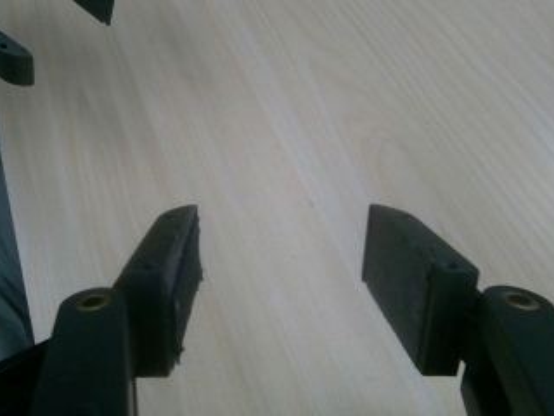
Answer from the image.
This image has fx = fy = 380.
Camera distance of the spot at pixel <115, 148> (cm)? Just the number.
26.4
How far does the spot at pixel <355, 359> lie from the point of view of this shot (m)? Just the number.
0.218
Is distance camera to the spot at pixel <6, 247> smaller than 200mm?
No
